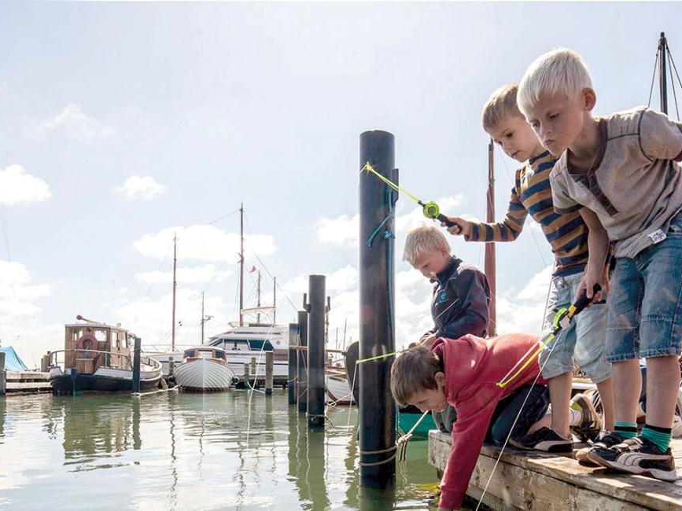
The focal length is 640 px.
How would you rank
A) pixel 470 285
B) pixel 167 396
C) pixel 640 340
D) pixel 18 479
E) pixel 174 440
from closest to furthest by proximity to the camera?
pixel 640 340 → pixel 470 285 → pixel 18 479 → pixel 174 440 → pixel 167 396

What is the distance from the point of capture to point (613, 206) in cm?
214

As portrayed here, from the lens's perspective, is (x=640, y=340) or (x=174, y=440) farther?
(x=174, y=440)

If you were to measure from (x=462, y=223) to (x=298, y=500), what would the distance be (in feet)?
7.97

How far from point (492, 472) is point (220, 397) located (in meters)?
20.6

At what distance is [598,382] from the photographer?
2.70 metres

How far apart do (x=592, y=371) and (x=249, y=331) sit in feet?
108

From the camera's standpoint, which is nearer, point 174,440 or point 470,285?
point 470,285

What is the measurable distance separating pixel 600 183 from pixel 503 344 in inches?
46.8

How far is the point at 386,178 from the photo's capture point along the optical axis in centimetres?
415

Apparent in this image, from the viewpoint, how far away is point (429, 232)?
12.3 ft

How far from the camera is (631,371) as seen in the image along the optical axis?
218 centimetres

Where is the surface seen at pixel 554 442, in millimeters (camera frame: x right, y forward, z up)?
(942, 2757, -826)

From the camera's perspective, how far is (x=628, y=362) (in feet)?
7.11

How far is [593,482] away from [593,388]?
324 cm

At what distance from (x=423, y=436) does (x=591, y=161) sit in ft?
19.9

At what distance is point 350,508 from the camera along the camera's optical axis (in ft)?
13.3

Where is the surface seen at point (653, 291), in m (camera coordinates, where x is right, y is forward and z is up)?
(1.02, 2.01, -0.12)

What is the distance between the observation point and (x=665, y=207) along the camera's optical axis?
6.73 ft

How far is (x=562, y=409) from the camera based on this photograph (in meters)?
2.85

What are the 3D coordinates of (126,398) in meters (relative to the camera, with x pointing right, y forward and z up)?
(-6.66, 21.13, -4.51)

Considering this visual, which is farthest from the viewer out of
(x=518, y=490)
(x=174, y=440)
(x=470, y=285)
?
(x=174, y=440)
